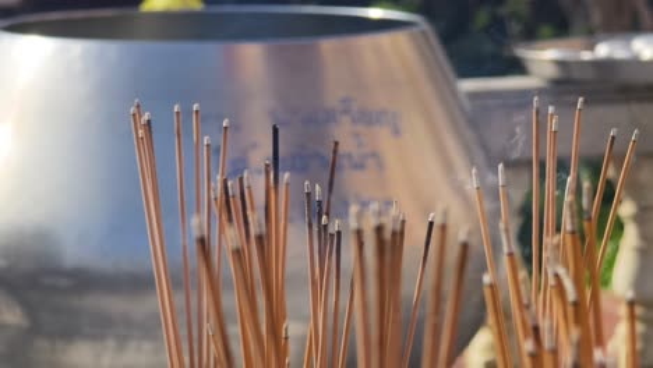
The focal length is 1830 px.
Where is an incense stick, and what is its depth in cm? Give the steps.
Pixel: (535, 205)
Edge pixels: (535, 96), (535, 303)
Span in the image = 303 − 96 = 207 px
True span ≈ 10.2 cm
Depth = focal length × true span ÷ span in the image = 1830 × 10.2 ÷ 207 = 90.2 cm
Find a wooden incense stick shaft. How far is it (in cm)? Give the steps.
Pixel: (617, 200)
Edge pixels: (599, 272), (636, 130)
Span in the image = √((636 − 599)² + (272 − 130)²) = 147 px
True span ≈ 7.2 cm
Depth = focal length × true span ÷ span in the image = 1830 × 7.2 ÷ 147 = 89.6 cm
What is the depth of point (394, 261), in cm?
77.1
